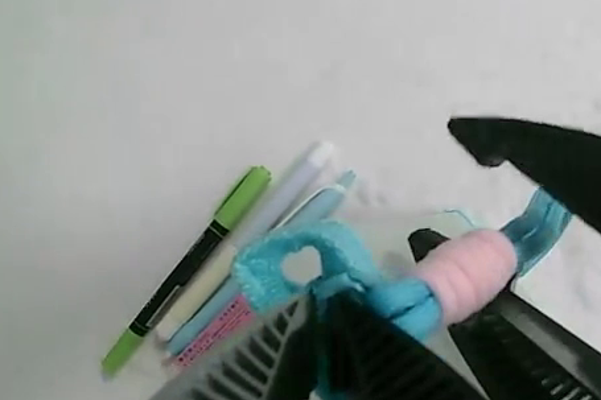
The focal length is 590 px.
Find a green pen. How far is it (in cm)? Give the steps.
Location: (247, 192)
Opposite edges: (101, 371), (265, 169)
Apparent span = √((265 - 101)² + (371 - 169)²) = 260 px
Real span ≈ 14.0 cm
Distance from the camera = focal length · real span / apparent span = 590 · 14.0 / 260 = 31.8 cm
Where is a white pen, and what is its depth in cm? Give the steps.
Location: (305, 169)
Opposite edges: (157, 335), (328, 143)
Apparent span = √((328 - 157)² + (335 - 143)²) = 257 px
Real span ≈ 14.3 cm
Distance from the camera = focal length · real span / apparent span = 590 · 14.3 / 257 = 32.8 cm
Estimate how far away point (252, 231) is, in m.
0.335
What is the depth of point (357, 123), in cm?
35.0
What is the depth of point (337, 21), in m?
0.367
